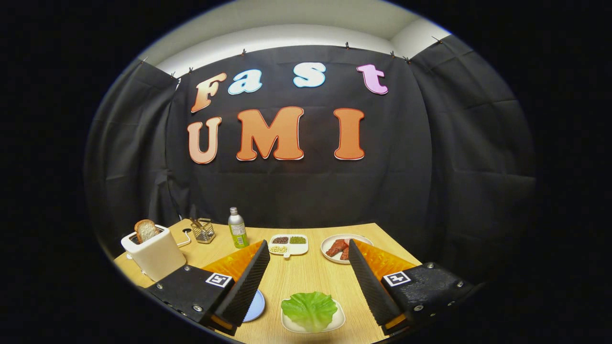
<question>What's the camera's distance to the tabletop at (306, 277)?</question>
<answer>38.5 cm</answer>
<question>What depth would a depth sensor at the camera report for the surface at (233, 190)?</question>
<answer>82.9 cm</answer>
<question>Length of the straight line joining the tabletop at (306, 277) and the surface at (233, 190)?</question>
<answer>67.1 cm</answer>
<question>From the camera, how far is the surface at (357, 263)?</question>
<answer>10.7 cm</answer>
